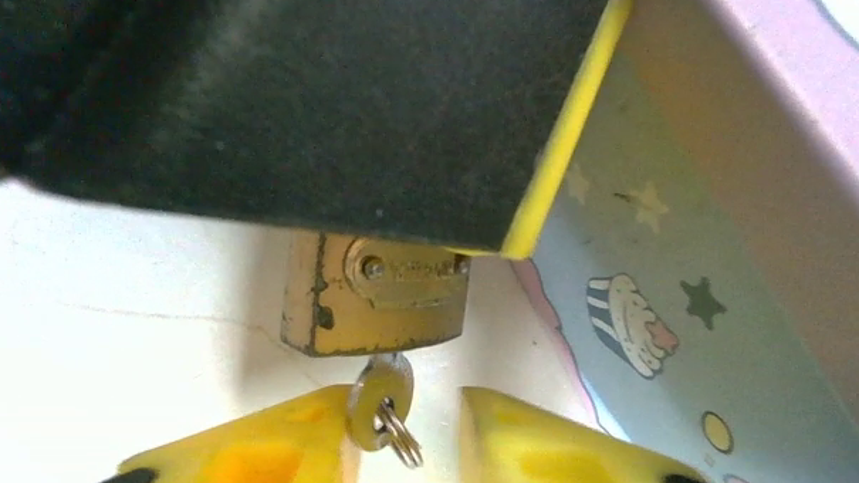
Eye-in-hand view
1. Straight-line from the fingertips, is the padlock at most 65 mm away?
yep
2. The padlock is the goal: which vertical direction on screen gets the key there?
up
